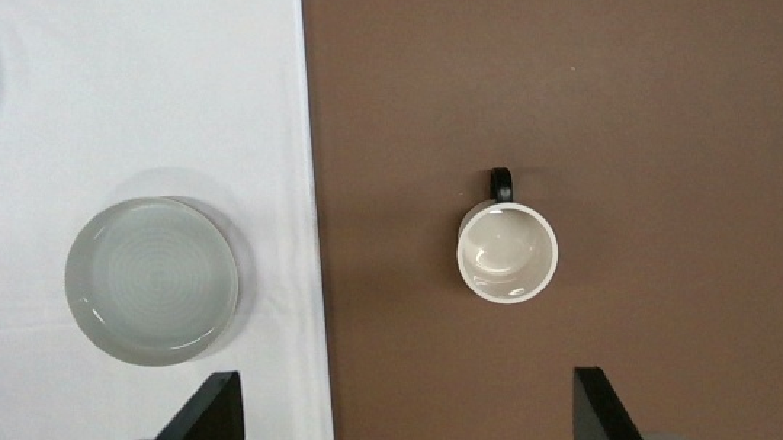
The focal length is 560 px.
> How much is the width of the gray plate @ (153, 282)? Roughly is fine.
Roughly 19 cm.
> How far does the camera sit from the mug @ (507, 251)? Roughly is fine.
It's about 61 cm away.
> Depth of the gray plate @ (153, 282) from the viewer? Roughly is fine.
The depth is 60 cm.
